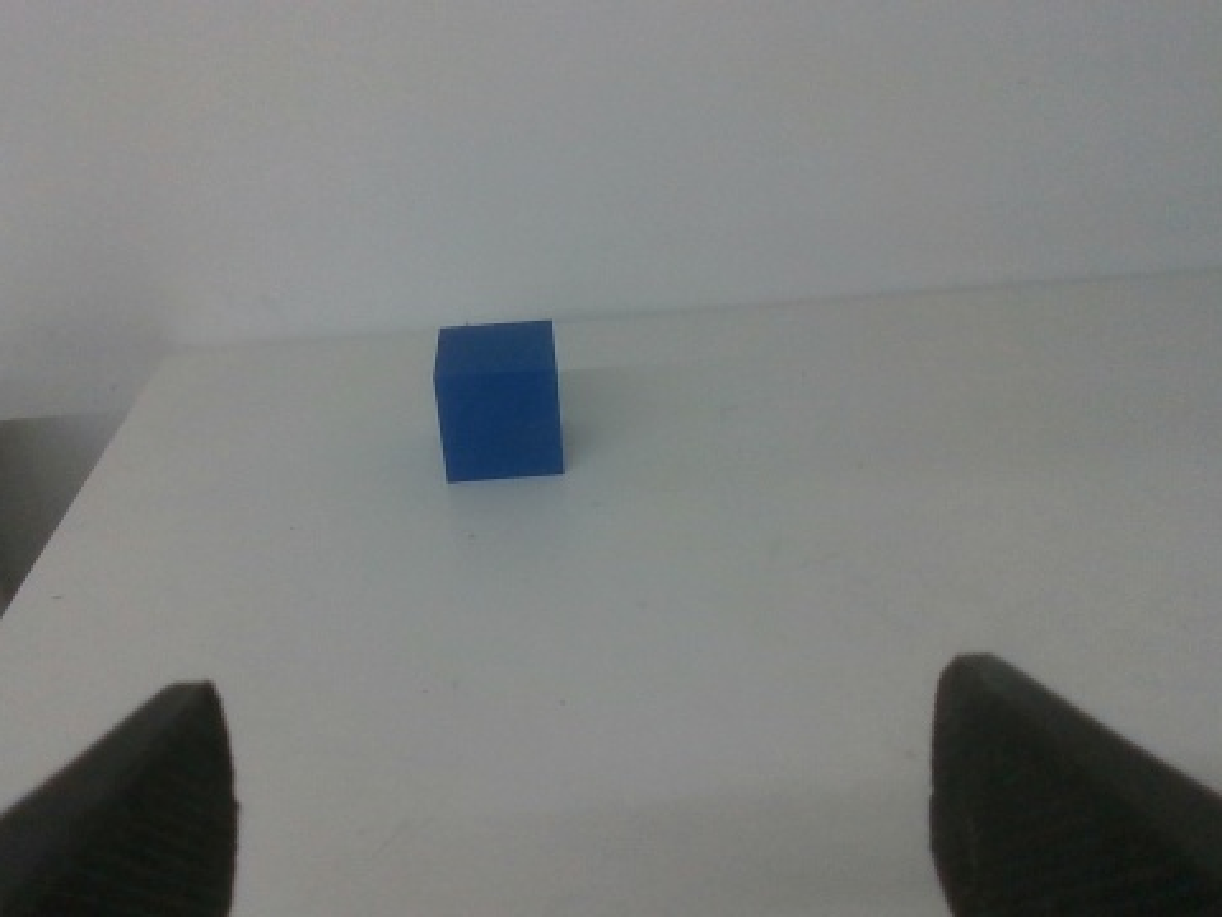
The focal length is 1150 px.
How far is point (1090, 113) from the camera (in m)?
0.591
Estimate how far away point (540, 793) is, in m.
0.335
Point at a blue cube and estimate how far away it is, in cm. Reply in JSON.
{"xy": [500, 403], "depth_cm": 47.2}
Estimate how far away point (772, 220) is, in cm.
61.5
